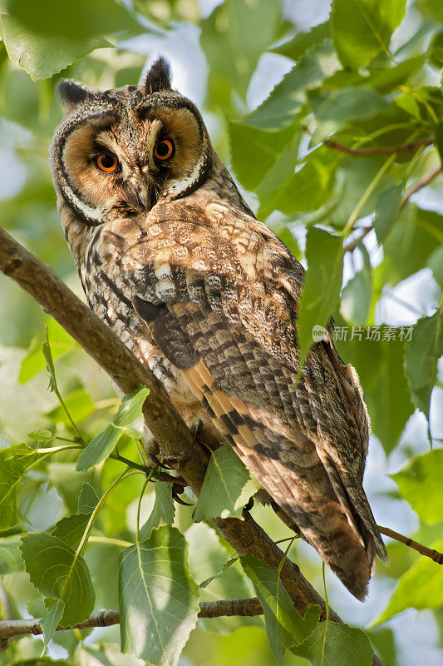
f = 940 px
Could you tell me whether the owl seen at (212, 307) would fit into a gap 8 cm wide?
No.
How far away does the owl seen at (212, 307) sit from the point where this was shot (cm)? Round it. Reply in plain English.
The camera is separated from the owl seen at (212, 307) by 58 cm.
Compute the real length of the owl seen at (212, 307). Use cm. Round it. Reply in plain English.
Along its longest axis, the owl seen at (212, 307) measures 36 cm.
